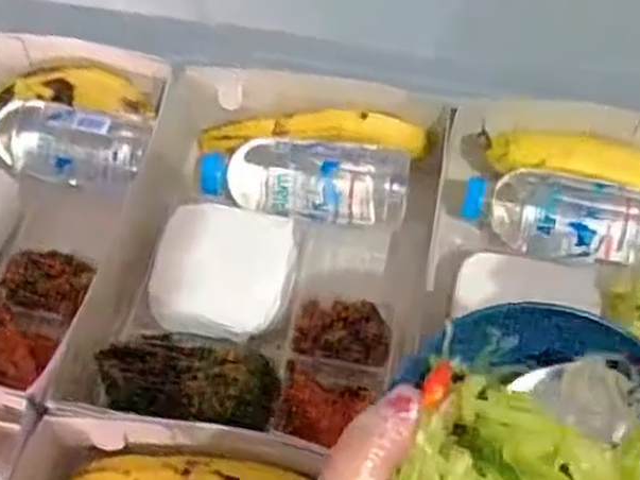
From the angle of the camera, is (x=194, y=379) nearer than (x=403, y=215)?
Yes

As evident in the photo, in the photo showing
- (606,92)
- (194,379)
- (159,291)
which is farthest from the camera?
(606,92)

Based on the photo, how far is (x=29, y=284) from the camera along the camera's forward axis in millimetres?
574

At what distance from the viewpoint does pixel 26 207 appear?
61.3cm

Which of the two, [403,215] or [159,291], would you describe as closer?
[159,291]

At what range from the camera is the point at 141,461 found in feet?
1.582

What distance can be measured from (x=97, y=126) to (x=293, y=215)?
15.7 centimetres

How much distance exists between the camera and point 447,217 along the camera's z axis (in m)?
0.610

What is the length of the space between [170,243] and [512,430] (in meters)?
0.308

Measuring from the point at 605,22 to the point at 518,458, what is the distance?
1.895 feet

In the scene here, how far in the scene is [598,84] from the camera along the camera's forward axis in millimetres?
798

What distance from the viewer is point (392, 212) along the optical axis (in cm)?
61.0

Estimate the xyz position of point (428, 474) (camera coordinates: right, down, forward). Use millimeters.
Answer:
(41, 89, 318)

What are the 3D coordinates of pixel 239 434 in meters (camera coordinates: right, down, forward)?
(-0.046, 0.112, 0.480)

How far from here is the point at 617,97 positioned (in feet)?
2.601

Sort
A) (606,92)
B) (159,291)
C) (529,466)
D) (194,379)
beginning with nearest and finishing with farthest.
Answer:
(529,466) < (194,379) < (159,291) < (606,92)

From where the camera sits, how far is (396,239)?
1.993ft

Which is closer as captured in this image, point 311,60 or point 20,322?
point 20,322

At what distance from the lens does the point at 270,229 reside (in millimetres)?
567

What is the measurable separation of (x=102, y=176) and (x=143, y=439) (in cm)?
23.1

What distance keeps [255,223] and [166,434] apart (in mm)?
155

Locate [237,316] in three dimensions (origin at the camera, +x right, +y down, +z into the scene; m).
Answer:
(-0.054, 0.050, 0.546)

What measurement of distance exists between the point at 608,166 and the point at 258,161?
0.248 metres
